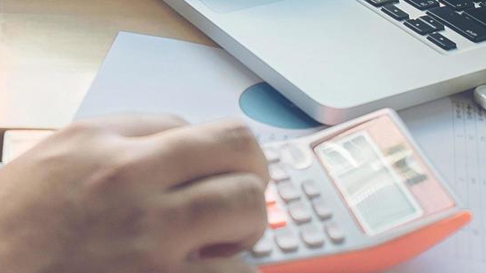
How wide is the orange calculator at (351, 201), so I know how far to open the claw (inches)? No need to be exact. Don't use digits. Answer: three inches
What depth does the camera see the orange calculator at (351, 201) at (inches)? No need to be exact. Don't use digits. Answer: twenty-four inches
